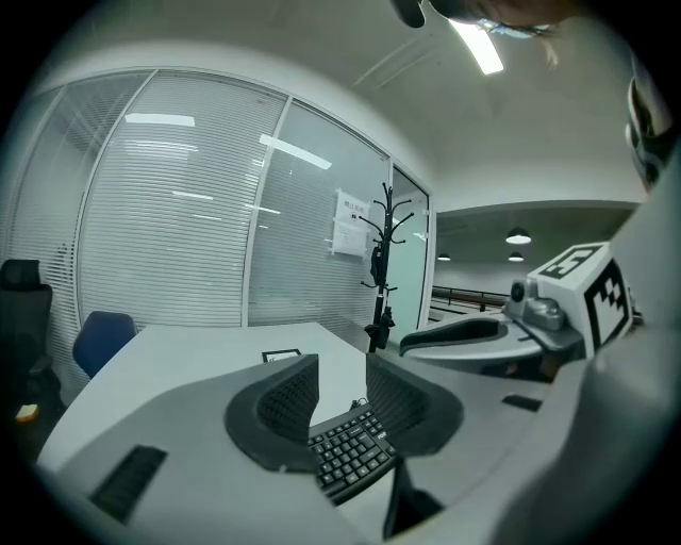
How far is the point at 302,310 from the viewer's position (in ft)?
3.357

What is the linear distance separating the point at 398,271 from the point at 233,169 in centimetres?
166.9

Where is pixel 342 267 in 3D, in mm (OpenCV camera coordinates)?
(3, -39, 1177)

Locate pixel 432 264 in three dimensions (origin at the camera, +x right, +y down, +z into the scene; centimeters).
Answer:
(119.3, -11.1, 194.0)

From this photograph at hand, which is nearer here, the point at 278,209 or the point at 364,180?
the point at 278,209

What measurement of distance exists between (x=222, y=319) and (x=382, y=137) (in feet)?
6.866

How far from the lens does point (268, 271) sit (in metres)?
0.888

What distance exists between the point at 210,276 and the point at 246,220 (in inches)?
13.97

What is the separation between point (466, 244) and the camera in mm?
4257

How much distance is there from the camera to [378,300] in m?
1.038

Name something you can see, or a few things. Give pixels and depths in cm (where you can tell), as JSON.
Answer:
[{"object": "coat stand", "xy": [379, 266], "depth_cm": 104.4}, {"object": "keyboard", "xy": [351, 453]}]

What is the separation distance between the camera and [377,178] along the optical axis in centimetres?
133.7

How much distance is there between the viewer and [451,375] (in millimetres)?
56

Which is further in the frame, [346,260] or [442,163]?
[442,163]

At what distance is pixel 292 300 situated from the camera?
38.49 inches

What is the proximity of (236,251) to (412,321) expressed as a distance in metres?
2.018

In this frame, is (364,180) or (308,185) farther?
(364,180)

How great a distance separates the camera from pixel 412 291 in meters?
1.854
